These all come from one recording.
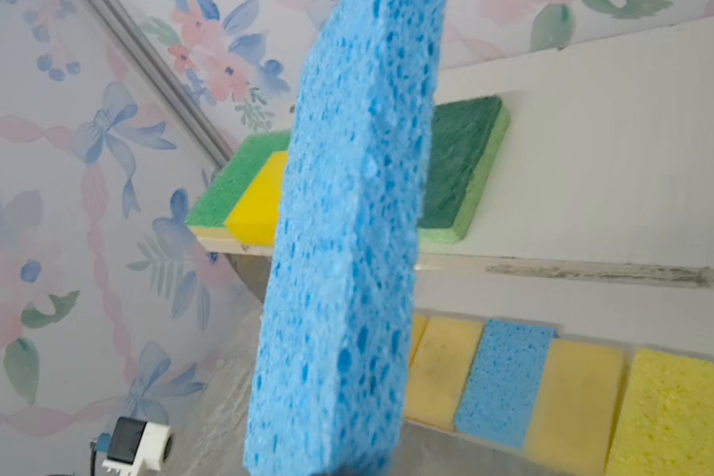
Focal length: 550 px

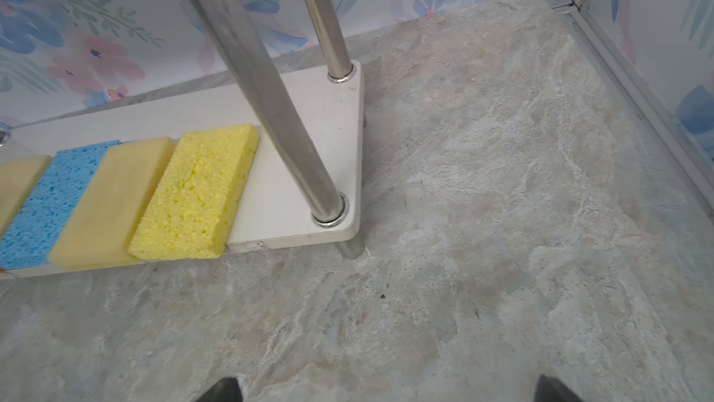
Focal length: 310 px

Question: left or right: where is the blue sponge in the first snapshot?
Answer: right

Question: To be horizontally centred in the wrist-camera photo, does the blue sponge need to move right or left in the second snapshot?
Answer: right

